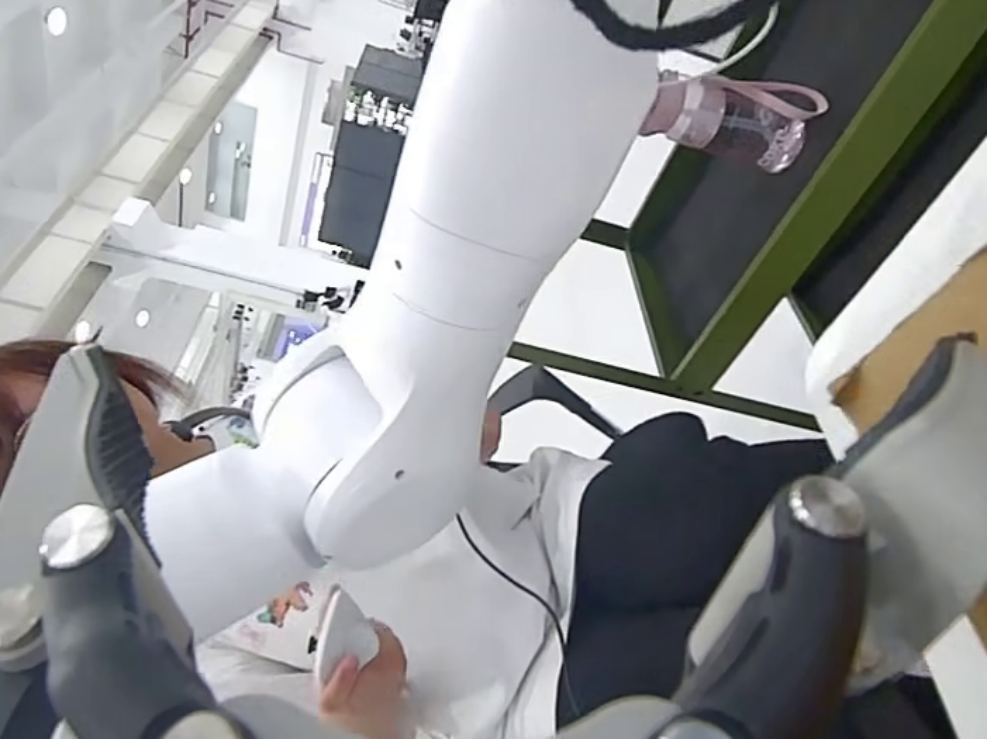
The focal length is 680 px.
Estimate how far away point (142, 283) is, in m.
5.52
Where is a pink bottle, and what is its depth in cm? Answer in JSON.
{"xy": [752, 124], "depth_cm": 74.9}
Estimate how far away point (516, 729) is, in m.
0.66
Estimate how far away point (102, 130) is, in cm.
566.4
